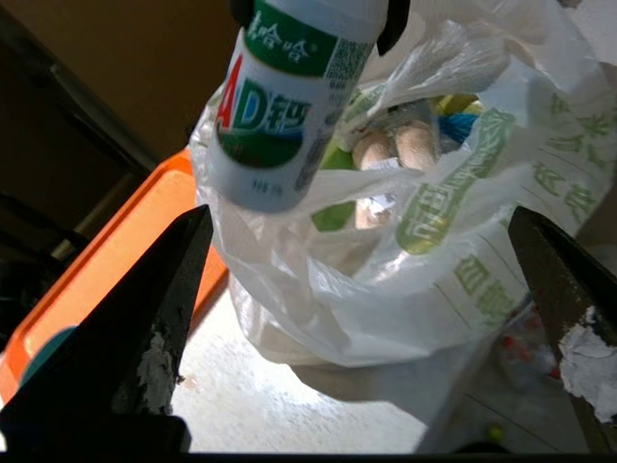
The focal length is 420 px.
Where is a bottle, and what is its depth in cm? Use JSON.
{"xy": [304, 45], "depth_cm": 14.1}
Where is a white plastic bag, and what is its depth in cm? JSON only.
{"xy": [355, 298], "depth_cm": 28.6}
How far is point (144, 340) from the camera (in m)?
0.079
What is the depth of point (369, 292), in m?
0.283
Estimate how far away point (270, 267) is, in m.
0.306
